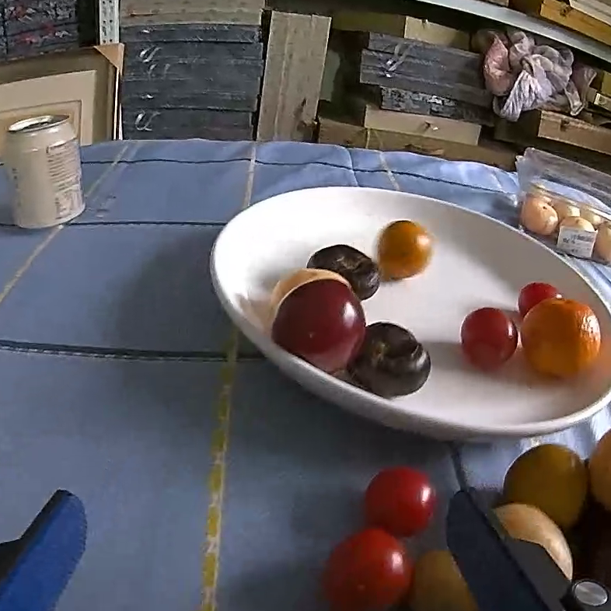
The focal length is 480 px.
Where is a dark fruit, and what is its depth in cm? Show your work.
Location: (349, 262)
Opposite edges: (320, 250), (378, 286)
Size in pixels = √((378 − 320)² + (286 − 250)²) = 68 px
Physical size ≈ 4.1 cm
Distance = focal length × physical size ÷ size in pixels = 480 × 4.1 ÷ 68 = 28.9 cm
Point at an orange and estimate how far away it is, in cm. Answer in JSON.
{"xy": [560, 336], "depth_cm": 21.9}
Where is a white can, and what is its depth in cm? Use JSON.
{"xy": [42, 146], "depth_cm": 31.3}
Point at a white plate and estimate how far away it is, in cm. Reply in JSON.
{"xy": [483, 262], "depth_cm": 33.7}
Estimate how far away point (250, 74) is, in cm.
113.4
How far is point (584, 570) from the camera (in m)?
0.14
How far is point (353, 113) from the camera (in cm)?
124.3
